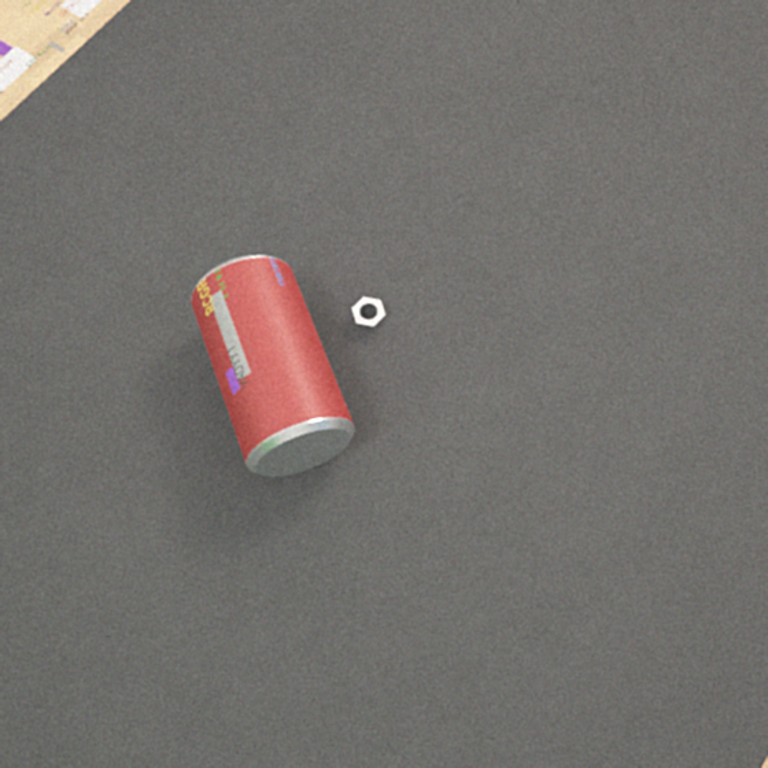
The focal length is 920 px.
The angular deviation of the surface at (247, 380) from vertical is 62°.
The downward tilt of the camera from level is 66°.
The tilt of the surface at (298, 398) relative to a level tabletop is 14°.
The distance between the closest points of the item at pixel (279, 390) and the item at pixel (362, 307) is 32mm.
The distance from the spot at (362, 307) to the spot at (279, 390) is 111mm.
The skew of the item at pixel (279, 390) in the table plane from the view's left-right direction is 69°.
